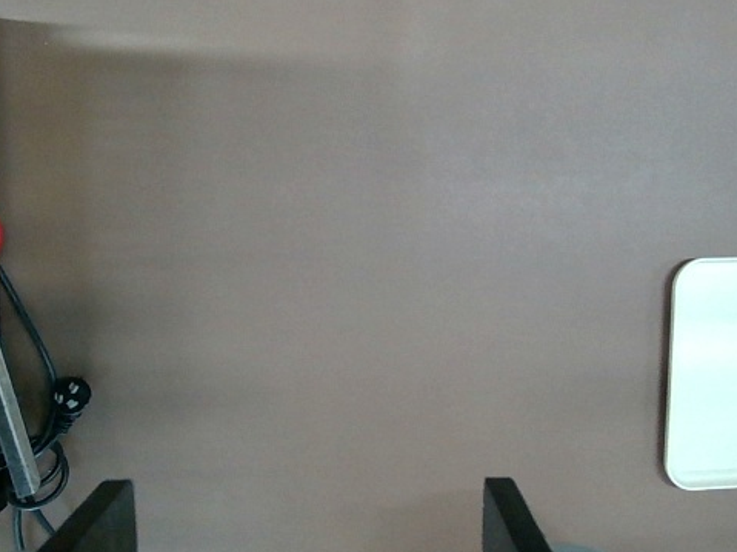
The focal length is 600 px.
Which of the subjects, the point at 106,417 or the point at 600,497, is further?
the point at 600,497

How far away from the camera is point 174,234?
0.577 meters

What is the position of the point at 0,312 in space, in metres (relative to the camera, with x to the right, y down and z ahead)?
(-0.342, 0.034, 0.559)

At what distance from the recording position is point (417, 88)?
582mm

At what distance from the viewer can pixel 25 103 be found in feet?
1.801

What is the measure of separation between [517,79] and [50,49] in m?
0.442

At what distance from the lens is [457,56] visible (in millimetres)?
581

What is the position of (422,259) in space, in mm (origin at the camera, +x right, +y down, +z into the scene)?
(55, -17, 602)

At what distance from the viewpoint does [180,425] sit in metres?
0.601

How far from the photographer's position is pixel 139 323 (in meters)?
0.585

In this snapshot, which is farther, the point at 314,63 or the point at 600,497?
the point at 600,497

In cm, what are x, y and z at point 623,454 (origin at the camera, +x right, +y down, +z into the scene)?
(28.2, 19.7, 65.1)

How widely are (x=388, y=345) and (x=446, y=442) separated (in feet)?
0.408

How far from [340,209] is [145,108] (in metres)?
0.206

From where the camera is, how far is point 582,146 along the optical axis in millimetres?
604

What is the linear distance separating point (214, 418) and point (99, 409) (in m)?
0.112

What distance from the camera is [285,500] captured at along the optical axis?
622mm

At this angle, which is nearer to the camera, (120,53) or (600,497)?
(120,53)

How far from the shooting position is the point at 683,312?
63.1cm

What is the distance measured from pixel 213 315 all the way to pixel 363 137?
0.753ft

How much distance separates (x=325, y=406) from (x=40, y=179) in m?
0.348
